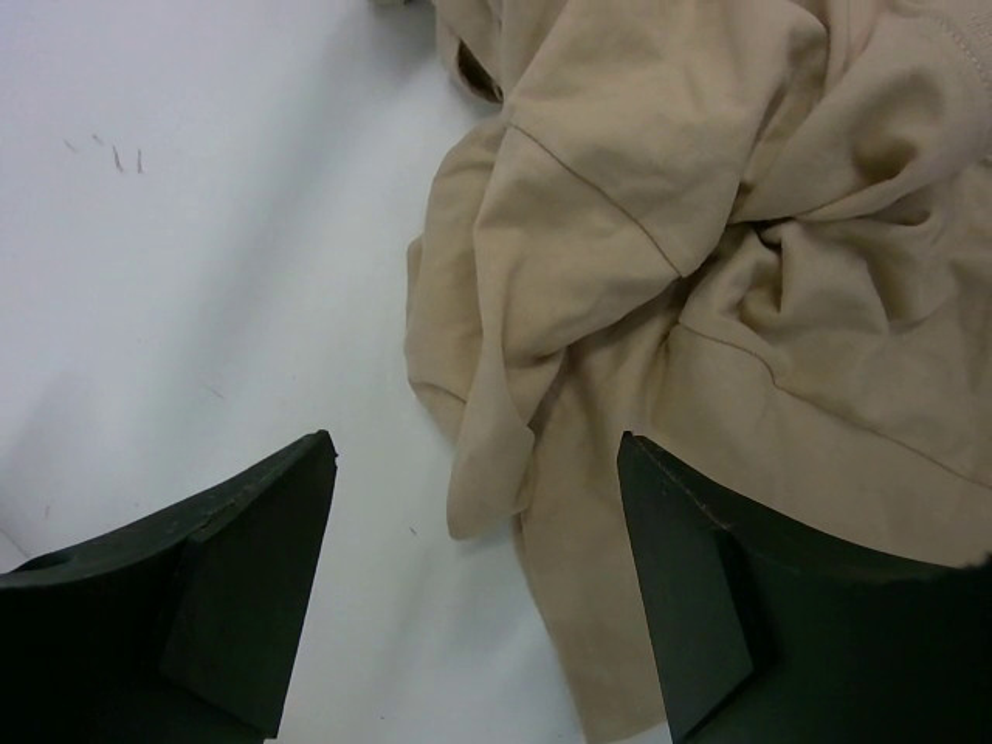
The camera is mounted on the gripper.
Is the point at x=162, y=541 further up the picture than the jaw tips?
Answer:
Nope
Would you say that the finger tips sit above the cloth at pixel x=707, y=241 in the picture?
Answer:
Nope
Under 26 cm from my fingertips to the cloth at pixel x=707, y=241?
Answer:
Yep
